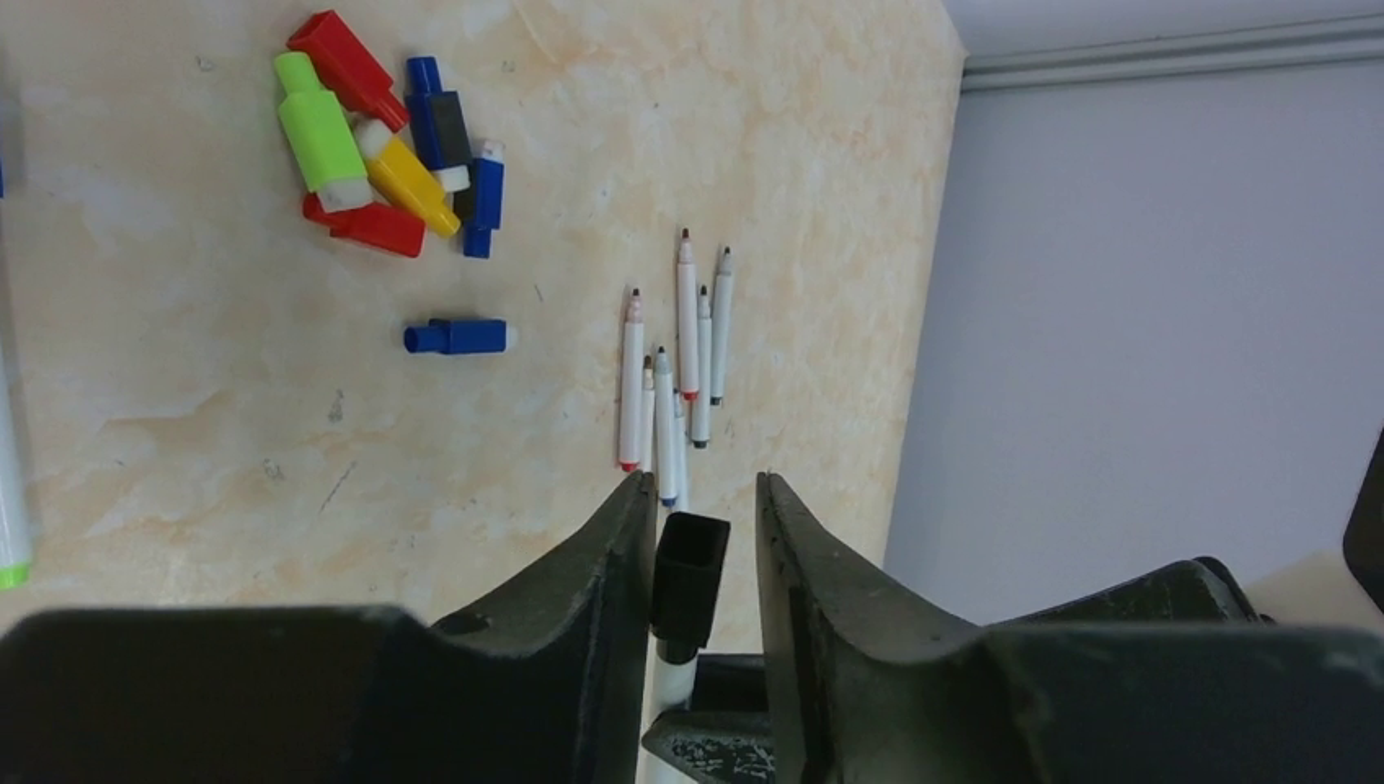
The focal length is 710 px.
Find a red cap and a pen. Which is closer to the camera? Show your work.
Red cap: pixel (323, 40), depth ≈ 18.8 cm
Pen: pixel (689, 383), depth ≈ 36.9 cm
Comparison: 18.8 < 36.9
Closer: red cap
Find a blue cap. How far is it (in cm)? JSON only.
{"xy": [425, 80], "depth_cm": 21.9}
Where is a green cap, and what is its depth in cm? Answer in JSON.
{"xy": [17, 572], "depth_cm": 15.5}
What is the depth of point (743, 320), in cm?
41.9
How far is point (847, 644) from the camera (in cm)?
6.1
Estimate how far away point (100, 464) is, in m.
0.171
